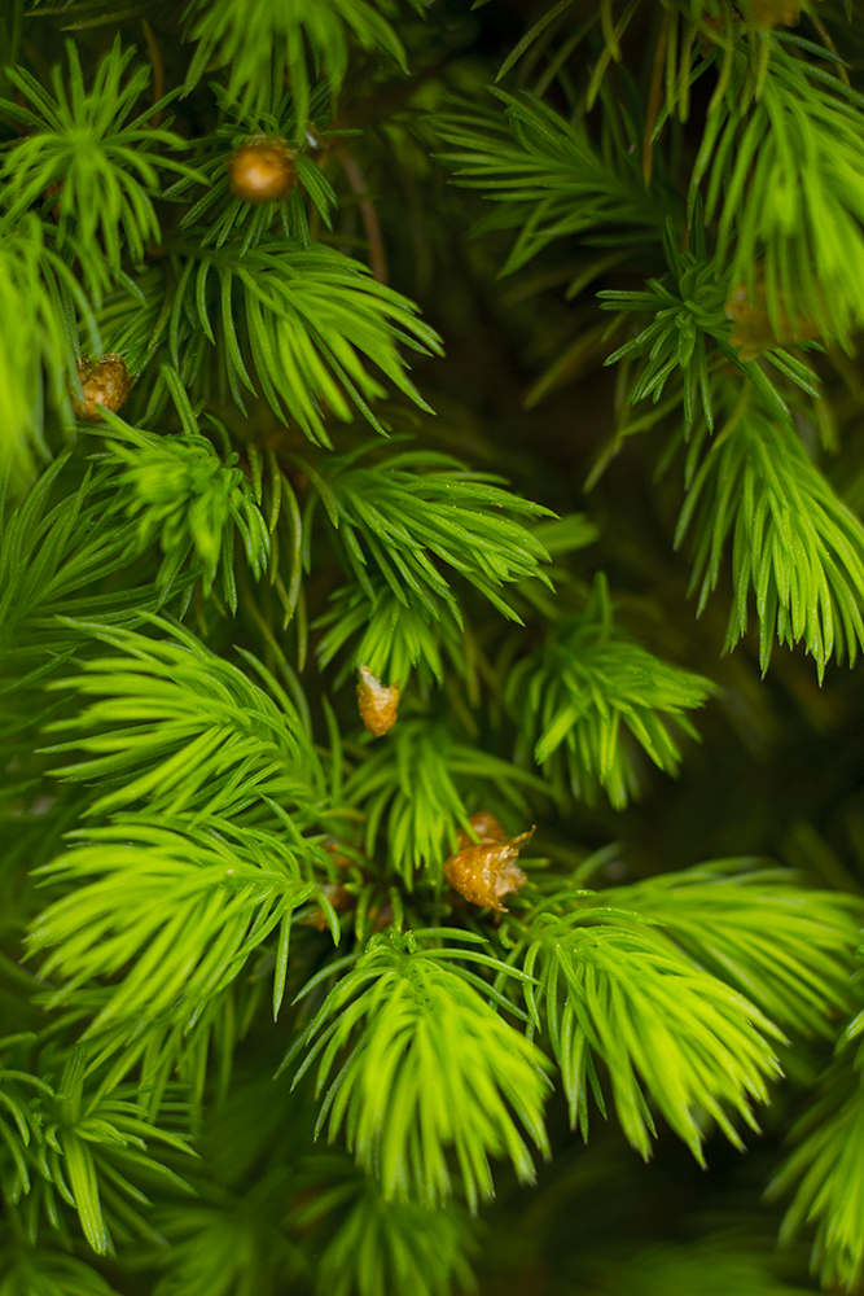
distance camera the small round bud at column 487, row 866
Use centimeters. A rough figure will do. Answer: 12 cm.
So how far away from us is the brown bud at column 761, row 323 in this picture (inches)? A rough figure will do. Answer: 5 in.
